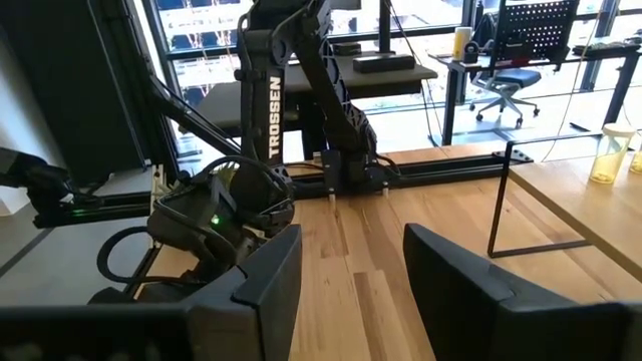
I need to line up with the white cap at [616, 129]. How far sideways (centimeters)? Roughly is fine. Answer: Right: 29 centimeters.
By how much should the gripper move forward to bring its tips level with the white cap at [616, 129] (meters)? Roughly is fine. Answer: 0.24 meters.
